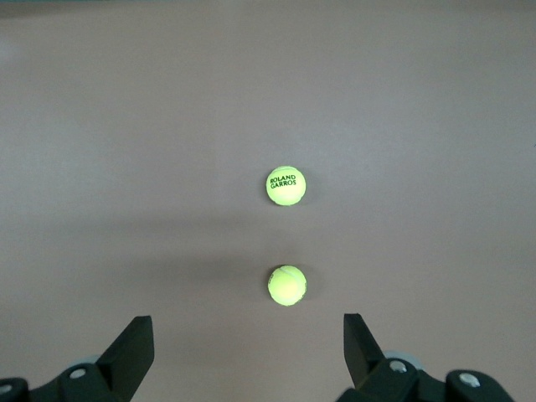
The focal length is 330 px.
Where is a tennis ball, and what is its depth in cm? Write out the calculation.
Position in the image: (286, 182)
Edge pixels: (266, 185), (305, 185)
Size in pixels = 305 − 266 = 39 px
Real size ≈ 6.4 cm
Distance from the camera = focal length × real size / size in pixels = 330 × 6.4 / 39 = 54.2 cm
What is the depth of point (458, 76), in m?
0.575
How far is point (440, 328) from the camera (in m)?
0.607
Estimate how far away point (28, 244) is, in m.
0.607
